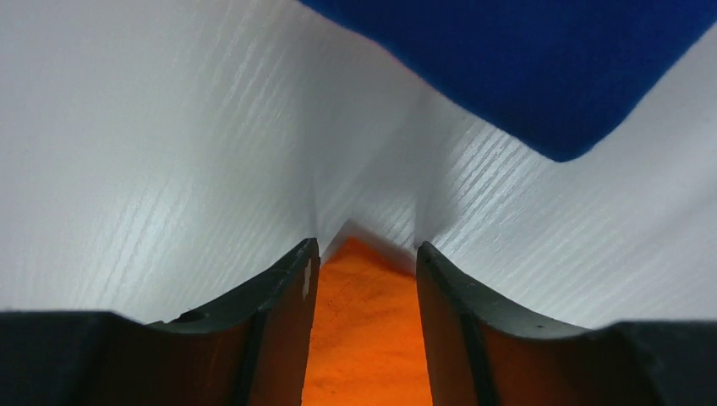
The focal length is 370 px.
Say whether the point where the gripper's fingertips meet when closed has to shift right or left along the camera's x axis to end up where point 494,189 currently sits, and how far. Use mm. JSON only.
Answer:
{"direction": "right", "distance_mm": 48}

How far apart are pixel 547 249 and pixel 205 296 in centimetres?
15.5

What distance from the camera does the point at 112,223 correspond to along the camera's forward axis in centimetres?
15.7

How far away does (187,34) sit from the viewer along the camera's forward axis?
11.5cm

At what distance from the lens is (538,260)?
14.8 centimetres

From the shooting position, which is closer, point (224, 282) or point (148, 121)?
point (148, 121)

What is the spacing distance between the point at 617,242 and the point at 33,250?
0.26m

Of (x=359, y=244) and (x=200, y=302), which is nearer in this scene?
(x=359, y=244)

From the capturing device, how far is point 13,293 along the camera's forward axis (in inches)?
7.34

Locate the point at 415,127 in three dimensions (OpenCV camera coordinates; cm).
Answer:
(1.7, -2.6, 12.4)

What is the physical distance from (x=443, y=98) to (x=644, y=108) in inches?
2.51

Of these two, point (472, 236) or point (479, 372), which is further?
point (472, 236)

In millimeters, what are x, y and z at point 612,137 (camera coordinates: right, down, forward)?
(83, -22, 120)

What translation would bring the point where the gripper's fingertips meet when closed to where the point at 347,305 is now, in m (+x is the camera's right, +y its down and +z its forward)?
(-0.008, 0.028, 0.020)

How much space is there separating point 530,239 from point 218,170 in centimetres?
12.4

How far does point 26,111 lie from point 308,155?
10.6cm

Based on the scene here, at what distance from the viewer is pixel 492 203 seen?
13.7cm

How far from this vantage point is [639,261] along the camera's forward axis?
145mm

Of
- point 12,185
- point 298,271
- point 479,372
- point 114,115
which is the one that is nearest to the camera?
point 479,372

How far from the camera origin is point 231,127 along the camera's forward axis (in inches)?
5.12

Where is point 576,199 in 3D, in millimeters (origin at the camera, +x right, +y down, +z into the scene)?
(78, -1, 133)

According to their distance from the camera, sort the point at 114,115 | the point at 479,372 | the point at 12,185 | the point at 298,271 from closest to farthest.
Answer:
the point at 479,372
the point at 298,271
the point at 114,115
the point at 12,185

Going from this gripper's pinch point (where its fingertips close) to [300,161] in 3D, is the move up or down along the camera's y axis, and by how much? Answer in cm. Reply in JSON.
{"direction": "up", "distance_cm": 3.5}

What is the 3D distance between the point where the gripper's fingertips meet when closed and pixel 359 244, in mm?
4

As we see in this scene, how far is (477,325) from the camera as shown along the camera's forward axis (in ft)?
0.23

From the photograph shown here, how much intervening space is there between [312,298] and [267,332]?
0.194 ft

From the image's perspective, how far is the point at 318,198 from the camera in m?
0.14
